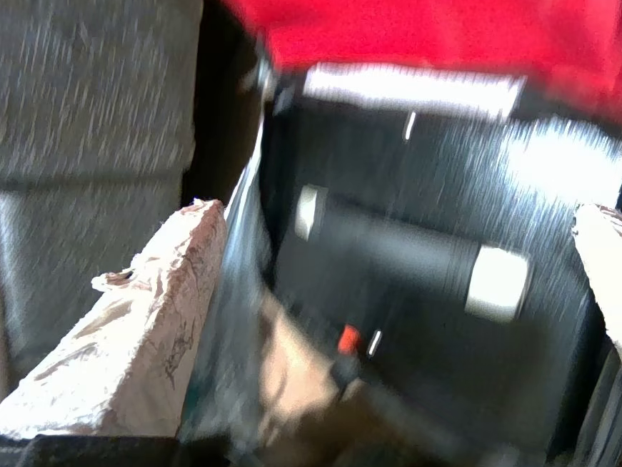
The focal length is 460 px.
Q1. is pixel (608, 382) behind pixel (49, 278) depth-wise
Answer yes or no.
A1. No.

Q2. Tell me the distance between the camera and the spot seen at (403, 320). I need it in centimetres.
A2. Roughly 30.9 cm.

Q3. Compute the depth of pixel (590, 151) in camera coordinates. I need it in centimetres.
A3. Around 19.7 cm.

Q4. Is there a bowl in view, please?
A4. No, there is no bowl in view.

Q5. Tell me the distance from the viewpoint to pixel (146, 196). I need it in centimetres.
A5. The depth is 66.2 cm.

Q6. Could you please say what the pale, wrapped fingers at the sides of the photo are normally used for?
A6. They are normally used for gripping and picking up objects.

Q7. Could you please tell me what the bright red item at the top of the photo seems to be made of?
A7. Cloth or fabric

